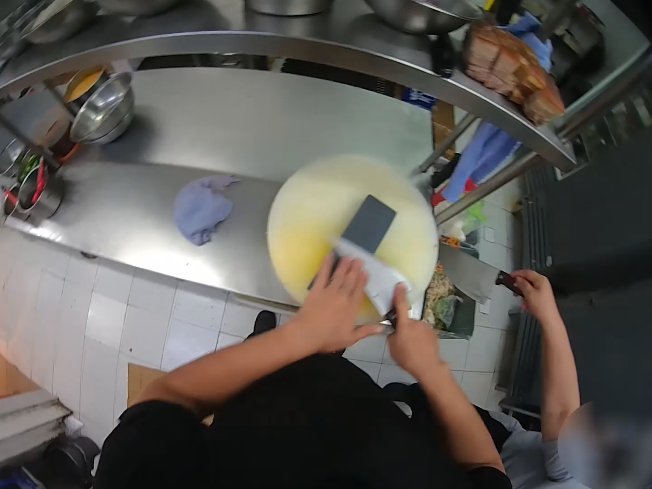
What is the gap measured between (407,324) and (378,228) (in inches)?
7.45

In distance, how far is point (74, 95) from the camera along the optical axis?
54.7cm

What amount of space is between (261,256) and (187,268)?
0.18 m

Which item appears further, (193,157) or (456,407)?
(193,157)

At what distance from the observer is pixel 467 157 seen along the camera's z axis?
549mm

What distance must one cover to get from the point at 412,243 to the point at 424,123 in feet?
1.55

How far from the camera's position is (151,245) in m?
0.57

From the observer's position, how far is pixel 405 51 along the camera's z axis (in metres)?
0.27

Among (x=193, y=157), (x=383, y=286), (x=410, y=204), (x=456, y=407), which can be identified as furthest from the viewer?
(x=193, y=157)

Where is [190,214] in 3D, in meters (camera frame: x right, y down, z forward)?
(-0.310, -0.075, 0.583)

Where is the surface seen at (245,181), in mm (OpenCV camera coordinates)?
(-193, -157, 647)

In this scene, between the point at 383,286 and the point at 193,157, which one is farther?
the point at 193,157

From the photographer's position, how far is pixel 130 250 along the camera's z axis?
0.57m

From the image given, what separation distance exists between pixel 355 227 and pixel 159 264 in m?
0.46

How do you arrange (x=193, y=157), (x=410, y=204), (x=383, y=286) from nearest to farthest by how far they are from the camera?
1. (x=383, y=286)
2. (x=410, y=204)
3. (x=193, y=157)

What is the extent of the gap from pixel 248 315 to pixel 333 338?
1070 millimetres

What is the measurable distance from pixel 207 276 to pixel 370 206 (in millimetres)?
390

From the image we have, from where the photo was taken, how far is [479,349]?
1.41 meters

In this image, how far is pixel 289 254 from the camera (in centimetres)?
52.0

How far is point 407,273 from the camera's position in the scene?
531mm

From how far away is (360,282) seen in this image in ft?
1.56

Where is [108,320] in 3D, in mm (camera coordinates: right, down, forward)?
(-1200, 407, 1145)
